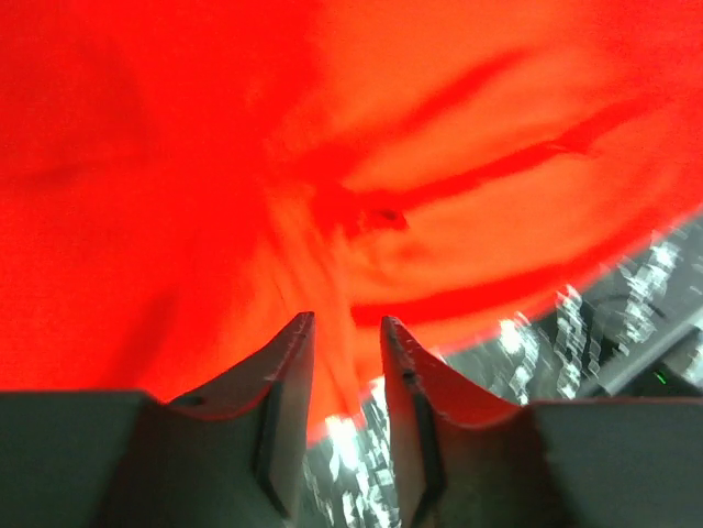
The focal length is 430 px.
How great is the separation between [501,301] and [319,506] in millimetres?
189

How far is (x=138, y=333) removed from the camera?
17.5cm

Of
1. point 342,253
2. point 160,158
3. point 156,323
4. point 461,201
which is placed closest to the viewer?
point 160,158

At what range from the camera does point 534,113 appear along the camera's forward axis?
0.245 m

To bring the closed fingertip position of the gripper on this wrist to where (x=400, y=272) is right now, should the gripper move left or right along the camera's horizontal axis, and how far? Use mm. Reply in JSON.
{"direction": "right", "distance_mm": 28}

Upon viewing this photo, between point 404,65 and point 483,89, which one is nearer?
point 404,65

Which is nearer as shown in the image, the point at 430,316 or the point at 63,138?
the point at 63,138

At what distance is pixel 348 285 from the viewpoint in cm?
22.4

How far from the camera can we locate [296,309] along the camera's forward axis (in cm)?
21.2

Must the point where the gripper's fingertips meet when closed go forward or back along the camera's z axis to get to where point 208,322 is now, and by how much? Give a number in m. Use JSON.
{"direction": "forward", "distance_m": 0.041}

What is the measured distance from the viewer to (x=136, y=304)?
0.171 meters

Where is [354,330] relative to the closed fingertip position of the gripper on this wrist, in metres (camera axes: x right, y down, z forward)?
(0.003, 0.015, 0.085)

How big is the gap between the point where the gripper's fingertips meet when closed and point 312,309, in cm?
7.0

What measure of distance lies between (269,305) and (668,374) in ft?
1.684

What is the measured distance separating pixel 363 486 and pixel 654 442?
31.6 centimetres

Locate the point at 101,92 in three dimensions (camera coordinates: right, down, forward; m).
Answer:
(-0.083, -0.058, 0.141)

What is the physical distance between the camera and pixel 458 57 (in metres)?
0.203

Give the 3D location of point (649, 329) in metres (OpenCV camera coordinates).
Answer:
(0.321, 0.066, 0.458)

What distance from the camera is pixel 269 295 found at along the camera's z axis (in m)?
0.200

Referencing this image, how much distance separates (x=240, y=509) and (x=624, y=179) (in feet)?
1.150

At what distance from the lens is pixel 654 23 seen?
268 millimetres

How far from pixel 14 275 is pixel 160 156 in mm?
64

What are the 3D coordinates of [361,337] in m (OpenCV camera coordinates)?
(0.005, 0.038, 0.240)

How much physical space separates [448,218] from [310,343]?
0.486 ft

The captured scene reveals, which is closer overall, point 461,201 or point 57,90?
point 57,90

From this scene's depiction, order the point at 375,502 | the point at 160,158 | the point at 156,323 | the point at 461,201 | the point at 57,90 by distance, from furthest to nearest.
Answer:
the point at 375,502
the point at 461,201
the point at 156,323
the point at 160,158
the point at 57,90

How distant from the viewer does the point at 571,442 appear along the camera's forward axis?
3.2 centimetres
